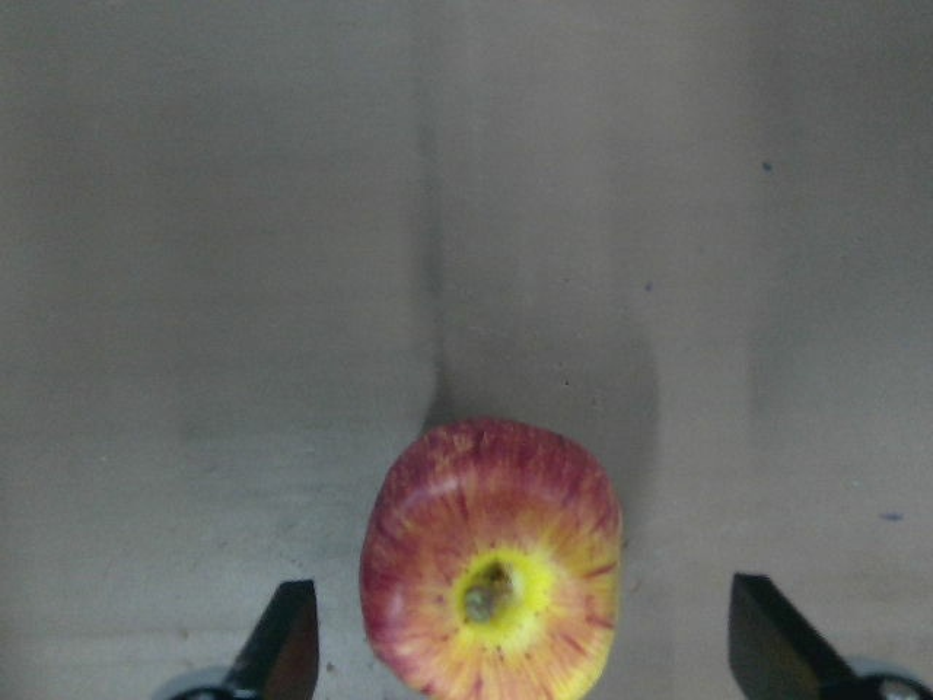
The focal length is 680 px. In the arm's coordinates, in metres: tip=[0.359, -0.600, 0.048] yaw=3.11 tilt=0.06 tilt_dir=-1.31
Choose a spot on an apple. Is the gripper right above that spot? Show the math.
Apple: pixel (490, 562)
Where the gripper would land: (519, 596)
Gap right in the image ≈ -0.007 m
Gap up in the image ≈ 0.012 m
Image right, in the arm's axes = (cos(yaw), sin(yaw)) = (cos(3.11), sin(3.11)) = (-1.000, 0.032)
Image up, in the arm's axes = (-sin(yaw), cos(yaw)) = (-0.032, -1.000)
Move = gap right * image right + gap up * image up = -0.007 * (-1.000, 0.032) + 0.012 * (-0.032, -1.000) = (0.007, -0.012) m
New position = tip + move = (0.359, -0.600) + (0.007, -0.012) = (0.366, -0.612) m
Length of the move = sqrt(0.007^2 + (-0.012)^2) = 0.014 m
Lined up (within 0.02 m)? 0.014 < 0.02, so yes
